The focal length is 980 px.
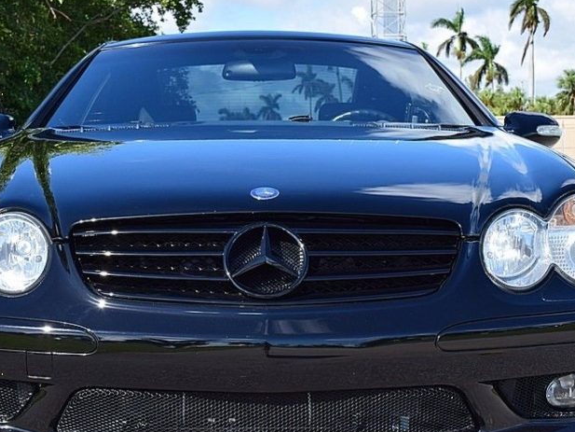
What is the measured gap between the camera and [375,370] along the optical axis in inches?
91.3

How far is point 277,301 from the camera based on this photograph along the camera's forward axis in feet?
7.66

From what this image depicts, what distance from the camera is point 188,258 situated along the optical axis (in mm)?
2407

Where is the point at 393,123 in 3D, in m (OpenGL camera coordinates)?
(0.38, 0.33, -3.54)

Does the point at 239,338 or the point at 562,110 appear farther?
the point at 562,110

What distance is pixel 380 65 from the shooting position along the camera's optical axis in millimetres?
4073

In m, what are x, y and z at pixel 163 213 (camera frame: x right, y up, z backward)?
(-0.31, 0.01, -2.44)

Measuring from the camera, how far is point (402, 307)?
237 centimetres

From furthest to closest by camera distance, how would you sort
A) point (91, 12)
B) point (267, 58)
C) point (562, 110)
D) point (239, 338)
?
point (562, 110) → point (91, 12) → point (267, 58) → point (239, 338)

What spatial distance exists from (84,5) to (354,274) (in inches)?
770

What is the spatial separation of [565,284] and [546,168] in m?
0.44

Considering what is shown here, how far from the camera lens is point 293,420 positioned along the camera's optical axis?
7.71ft

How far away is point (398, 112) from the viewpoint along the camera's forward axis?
376 centimetres

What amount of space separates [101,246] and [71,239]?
8 cm

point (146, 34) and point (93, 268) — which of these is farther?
point (146, 34)

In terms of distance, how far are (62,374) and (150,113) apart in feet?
5.04

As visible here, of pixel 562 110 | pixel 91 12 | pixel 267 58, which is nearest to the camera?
pixel 267 58

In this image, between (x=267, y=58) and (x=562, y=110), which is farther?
(x=562, y=110)

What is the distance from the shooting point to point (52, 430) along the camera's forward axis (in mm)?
2351

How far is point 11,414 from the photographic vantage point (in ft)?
7.77

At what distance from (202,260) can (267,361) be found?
310mm

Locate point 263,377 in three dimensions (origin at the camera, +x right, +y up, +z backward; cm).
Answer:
(-6, -38, -228)

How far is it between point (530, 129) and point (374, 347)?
1.72m
